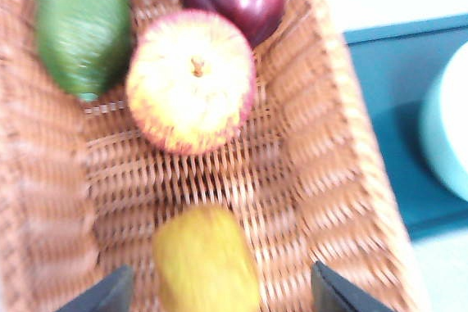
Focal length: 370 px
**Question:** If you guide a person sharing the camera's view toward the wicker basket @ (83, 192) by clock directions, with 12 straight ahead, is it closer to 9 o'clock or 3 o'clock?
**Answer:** 9 o'clock

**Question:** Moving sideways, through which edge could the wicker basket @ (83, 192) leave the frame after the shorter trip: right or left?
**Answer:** left

